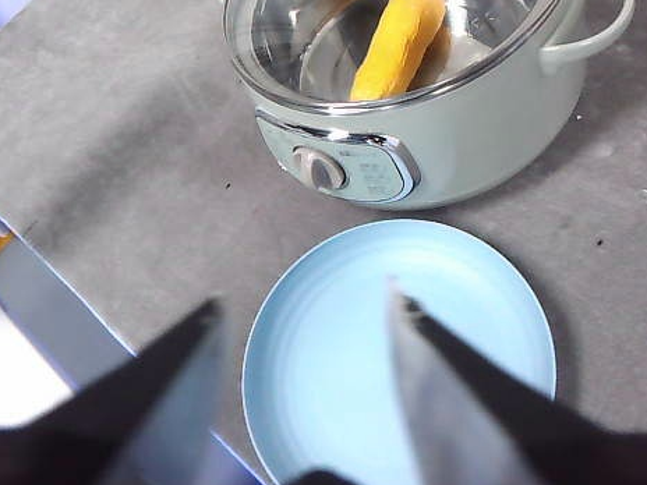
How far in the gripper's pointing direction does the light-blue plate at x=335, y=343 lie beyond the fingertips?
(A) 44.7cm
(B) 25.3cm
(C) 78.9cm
B
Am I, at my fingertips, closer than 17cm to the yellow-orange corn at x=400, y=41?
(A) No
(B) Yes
A
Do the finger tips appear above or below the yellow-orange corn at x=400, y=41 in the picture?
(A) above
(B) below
B
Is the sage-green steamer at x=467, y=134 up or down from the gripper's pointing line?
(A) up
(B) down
B
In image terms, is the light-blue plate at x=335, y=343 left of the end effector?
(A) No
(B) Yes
A
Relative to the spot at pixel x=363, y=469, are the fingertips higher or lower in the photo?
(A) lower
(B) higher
B
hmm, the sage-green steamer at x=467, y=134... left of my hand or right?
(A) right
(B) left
A
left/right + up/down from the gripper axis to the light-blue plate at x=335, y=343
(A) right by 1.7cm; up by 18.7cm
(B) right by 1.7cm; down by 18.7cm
B
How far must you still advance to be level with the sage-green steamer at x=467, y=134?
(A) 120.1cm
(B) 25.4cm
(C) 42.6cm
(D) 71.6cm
B
